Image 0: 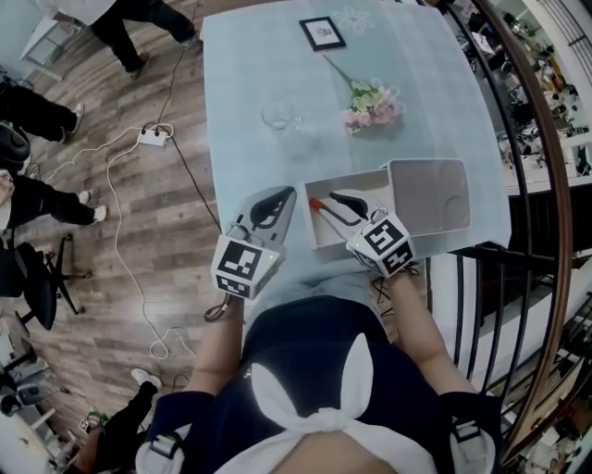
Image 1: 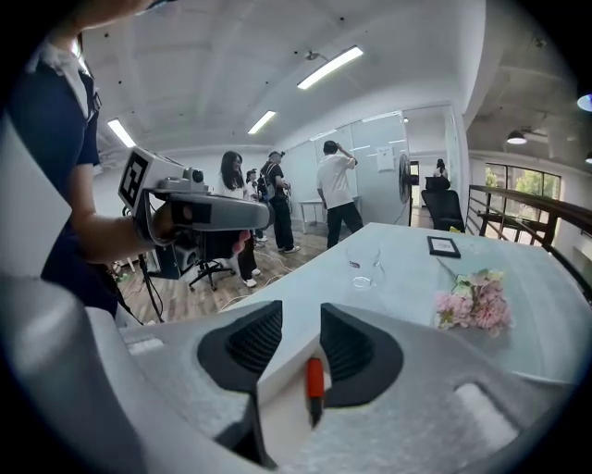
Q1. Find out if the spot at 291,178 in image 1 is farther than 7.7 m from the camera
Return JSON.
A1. {"answer": false}

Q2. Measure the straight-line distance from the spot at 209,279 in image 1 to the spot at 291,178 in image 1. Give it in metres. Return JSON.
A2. {"answer_m": 3.8}

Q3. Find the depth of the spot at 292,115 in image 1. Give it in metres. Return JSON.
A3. {"answer_m": 3.4}

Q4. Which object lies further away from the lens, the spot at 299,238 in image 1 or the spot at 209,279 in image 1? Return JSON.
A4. {"answer": "spot at 299,238 in image 1"}

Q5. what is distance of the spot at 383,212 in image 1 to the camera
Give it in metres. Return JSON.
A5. {"answer_m": 2.7}

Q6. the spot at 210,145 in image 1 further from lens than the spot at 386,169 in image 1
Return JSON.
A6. {"answer": true}

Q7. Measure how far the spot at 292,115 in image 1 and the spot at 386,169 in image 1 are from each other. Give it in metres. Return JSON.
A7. {"answer_m": 3.1}

